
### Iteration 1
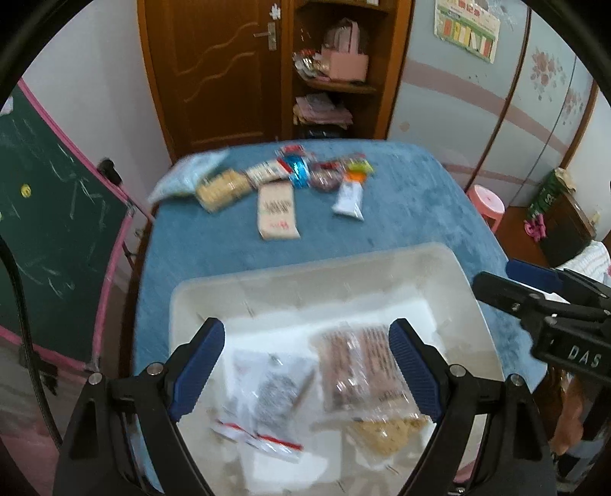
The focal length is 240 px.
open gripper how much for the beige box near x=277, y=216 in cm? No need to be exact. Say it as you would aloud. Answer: six centimetres

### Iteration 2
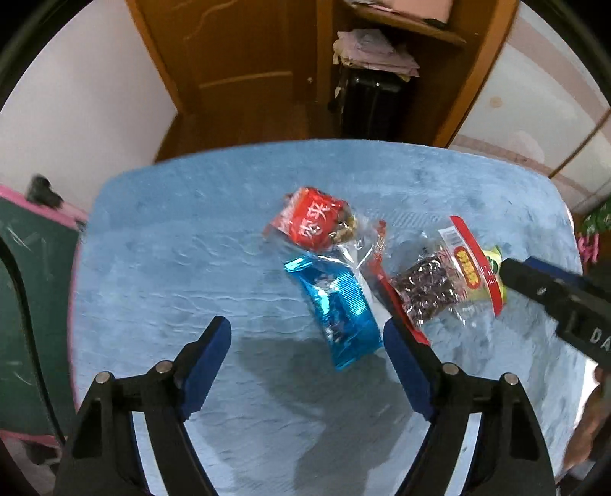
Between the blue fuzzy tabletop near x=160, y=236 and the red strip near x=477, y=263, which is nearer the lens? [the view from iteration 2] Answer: the red strip
